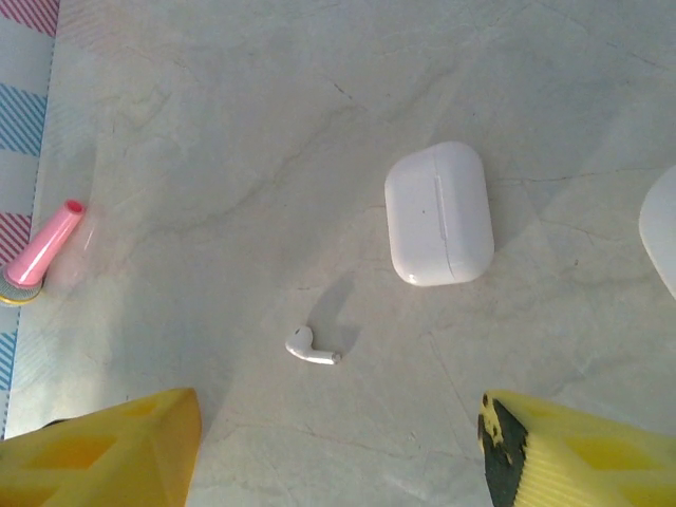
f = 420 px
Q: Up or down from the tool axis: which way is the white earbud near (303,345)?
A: It's down.
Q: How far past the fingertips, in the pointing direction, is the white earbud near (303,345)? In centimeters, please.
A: Roughly 11.3 centimeters.
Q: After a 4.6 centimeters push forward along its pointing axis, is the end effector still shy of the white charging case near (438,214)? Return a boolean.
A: True
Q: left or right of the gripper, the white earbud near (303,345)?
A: Left for the white earbud near (303,345).
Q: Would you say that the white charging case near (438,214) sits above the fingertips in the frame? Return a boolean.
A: True.
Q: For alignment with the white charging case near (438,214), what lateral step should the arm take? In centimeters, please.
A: About 4.1 centimeters right, I think.
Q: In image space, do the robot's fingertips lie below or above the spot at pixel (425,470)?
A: The robot's fingertips appear above the spot at pixel (425,470) in the shot.
